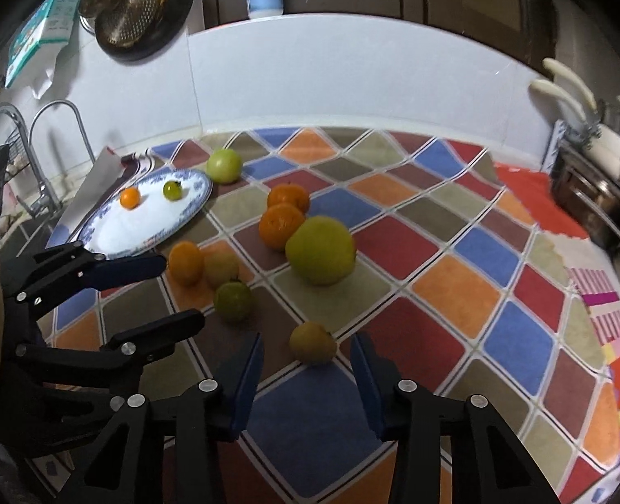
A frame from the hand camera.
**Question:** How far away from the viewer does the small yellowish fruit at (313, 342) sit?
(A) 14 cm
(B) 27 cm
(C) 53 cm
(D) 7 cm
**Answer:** A

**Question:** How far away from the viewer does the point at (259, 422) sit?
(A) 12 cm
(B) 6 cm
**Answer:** A

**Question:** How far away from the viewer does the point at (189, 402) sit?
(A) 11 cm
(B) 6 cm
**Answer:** B

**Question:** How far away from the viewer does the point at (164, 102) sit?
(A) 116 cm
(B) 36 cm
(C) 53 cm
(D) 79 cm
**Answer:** B

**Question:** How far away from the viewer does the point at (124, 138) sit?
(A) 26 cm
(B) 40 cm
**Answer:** B

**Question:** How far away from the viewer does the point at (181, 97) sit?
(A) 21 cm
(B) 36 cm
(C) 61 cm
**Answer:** B

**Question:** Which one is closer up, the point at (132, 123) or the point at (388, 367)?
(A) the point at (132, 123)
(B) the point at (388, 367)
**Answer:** B

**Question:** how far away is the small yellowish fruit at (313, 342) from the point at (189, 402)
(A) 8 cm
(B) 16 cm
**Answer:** A

